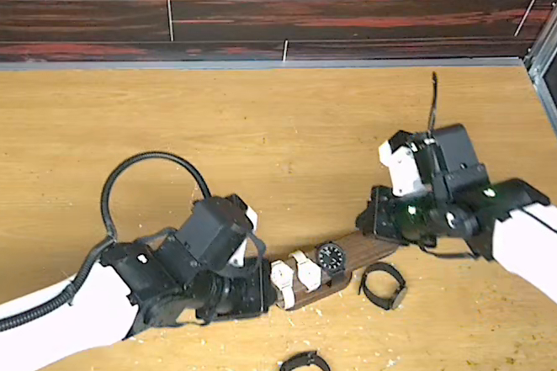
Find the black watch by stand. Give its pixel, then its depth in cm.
(363, 287), 92.3 cm
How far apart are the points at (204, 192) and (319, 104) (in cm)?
46.2
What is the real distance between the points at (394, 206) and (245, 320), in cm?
23.4
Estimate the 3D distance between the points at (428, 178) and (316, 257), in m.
0.24
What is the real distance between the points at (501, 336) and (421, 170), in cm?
35.9
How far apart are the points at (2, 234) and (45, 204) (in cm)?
8.1
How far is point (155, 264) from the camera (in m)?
0.61
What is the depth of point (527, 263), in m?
0.57
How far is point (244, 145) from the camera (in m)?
1.11
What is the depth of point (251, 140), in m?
1.11
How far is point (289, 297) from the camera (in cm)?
84.6
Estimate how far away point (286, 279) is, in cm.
84.7
